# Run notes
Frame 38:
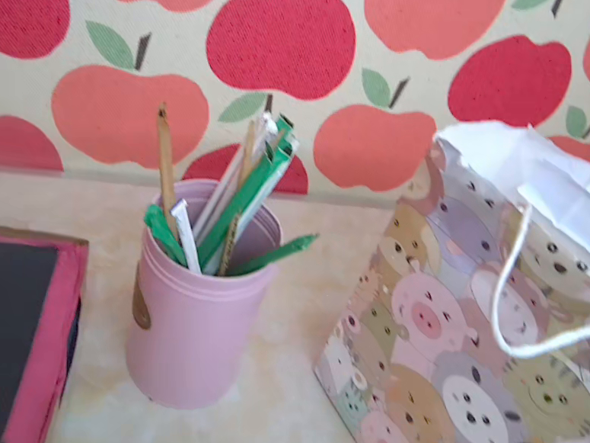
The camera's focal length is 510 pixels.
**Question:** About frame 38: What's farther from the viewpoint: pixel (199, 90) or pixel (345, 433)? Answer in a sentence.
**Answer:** Pixel (199, 90) is more distant.

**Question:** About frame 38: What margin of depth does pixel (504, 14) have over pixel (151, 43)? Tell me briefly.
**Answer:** Close to 9.6 centimeters.

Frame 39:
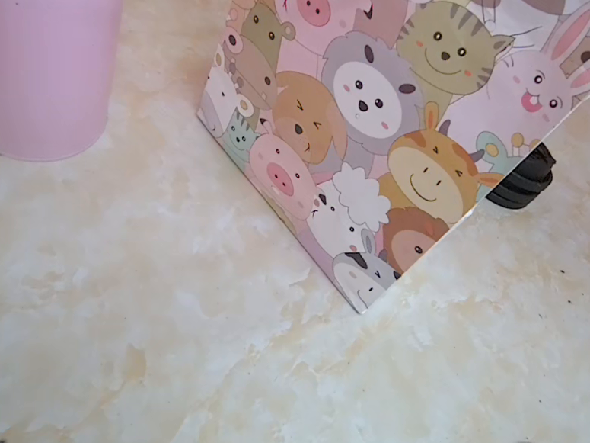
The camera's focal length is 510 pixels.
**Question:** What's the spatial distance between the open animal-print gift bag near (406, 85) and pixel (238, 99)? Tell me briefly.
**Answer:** roughly 14.6 centimeters

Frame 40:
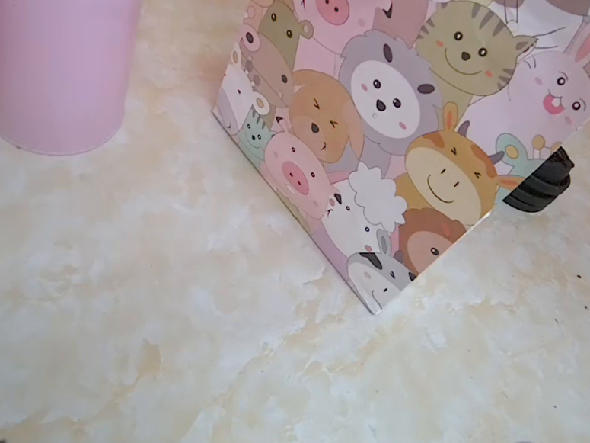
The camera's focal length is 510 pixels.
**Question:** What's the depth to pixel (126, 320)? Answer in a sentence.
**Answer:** It's about 32.3 centimeters away.

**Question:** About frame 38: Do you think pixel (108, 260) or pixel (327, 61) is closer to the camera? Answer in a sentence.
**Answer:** It's pixel (108, 260).

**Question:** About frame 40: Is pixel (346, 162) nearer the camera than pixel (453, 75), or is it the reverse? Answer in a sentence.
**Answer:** Pixel (453, 75) is nearer.

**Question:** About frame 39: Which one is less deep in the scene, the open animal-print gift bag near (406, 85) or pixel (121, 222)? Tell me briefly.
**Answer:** the open animal-print gift bag near (406, 85)

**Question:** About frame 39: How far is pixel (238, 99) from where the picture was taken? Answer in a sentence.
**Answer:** That's 39.0 centimeters.

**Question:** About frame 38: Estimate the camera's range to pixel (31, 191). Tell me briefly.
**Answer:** Somewhere near 56.9 centimeters.

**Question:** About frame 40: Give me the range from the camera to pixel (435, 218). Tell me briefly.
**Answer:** Roughly 32.4 centimeters.

